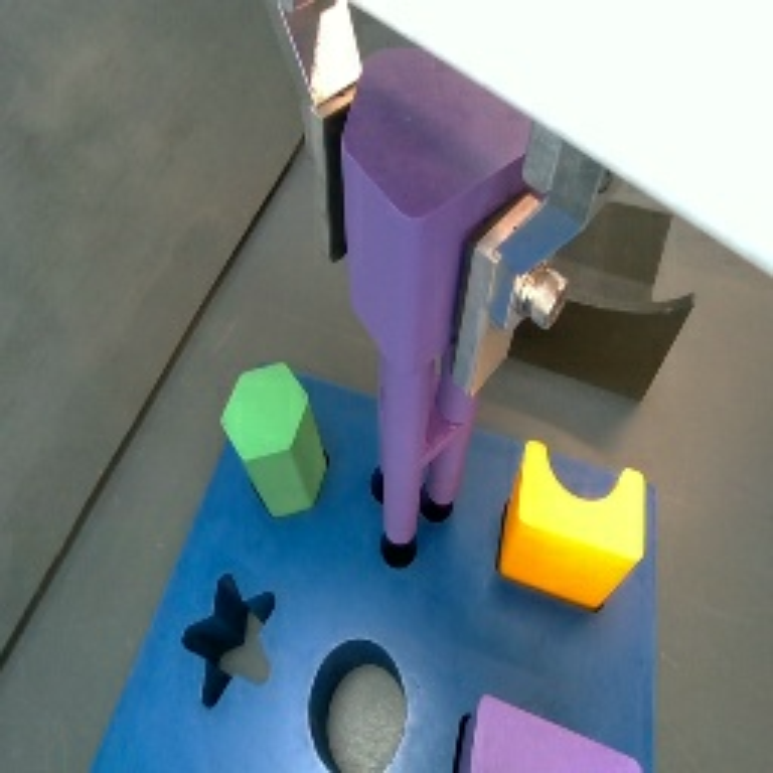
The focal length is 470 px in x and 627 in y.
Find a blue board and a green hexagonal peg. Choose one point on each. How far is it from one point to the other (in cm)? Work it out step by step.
Blue board: pixel (454, 632), depth ≈ 21.9 cm
Green hexagonal peg: pixel (270, 424), depth ≈ 21.4 cm
Difference across the image ≈ 11.1 cm
Depth difference = 21.9 - 21.4 = 0.5 cm
Straight-line distance = sqrt(difference across the image^2 + depth difference^2) = sqrt(11.1^2 + 0.5^2) = 11.1 cm
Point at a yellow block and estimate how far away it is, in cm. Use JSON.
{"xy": [560, 545], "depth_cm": 18.8}
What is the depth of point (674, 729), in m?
0.238
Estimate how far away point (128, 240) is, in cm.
34.4
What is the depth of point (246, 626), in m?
0.273
